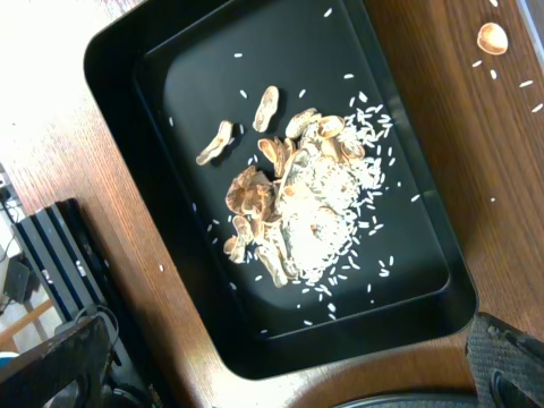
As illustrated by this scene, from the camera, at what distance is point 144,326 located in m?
0.35

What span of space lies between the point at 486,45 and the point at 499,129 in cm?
5.2

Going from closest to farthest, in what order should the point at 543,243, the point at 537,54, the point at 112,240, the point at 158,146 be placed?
the point at 537,54 < the point at 543,243 < the point at 158,146 < the point at 112,240

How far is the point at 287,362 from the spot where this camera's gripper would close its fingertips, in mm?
205

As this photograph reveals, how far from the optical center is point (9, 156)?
34.7cm

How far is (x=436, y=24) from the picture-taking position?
0.737 ft

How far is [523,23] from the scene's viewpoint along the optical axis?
211mm

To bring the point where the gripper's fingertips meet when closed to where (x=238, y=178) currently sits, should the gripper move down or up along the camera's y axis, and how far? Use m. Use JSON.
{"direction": "up", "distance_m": 0.053}

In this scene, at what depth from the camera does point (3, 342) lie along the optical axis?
4.675ft

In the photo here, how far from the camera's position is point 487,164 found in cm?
23.3

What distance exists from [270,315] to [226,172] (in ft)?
0.40

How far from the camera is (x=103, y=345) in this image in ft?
0.31

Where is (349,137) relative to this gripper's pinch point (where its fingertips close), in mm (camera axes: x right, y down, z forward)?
(49, -80, 156)

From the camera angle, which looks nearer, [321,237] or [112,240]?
[321,237]

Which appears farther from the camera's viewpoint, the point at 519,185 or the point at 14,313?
the point at 14,313

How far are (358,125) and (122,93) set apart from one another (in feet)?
0.58

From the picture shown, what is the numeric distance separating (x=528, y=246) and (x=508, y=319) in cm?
5.5

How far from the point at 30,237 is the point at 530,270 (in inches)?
15.68

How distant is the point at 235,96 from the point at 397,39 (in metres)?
0.12

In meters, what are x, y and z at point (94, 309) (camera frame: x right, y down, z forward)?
(-0.153, 0.092, 0.326)

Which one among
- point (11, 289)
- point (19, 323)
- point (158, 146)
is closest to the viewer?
point (158, 146)

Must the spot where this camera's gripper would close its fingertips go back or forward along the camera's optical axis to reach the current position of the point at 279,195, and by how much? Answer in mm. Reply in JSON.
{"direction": "forward", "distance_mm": 166}

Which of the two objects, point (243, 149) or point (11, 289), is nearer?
point (243, 149)

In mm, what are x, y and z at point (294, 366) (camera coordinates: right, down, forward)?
(17, 122, 273)

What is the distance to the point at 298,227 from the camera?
27.0cm

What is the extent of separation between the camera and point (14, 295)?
1.50m

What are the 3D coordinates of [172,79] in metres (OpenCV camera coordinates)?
(-0.075, -0.094, 0.283)
